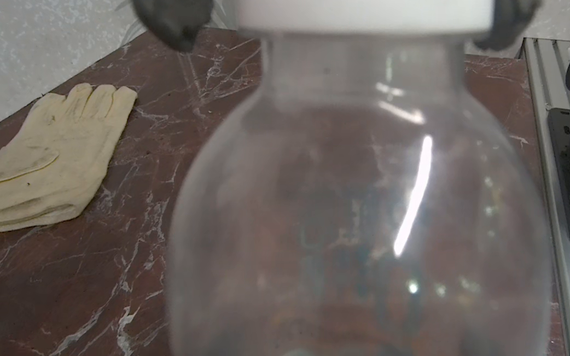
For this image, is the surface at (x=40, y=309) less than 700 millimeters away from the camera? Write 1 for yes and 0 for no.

1

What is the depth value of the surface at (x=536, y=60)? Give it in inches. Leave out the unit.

20.3

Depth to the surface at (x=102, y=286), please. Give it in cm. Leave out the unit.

36.5

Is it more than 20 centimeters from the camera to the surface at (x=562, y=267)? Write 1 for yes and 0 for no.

1

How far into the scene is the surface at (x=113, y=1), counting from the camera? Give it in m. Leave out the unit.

0.740

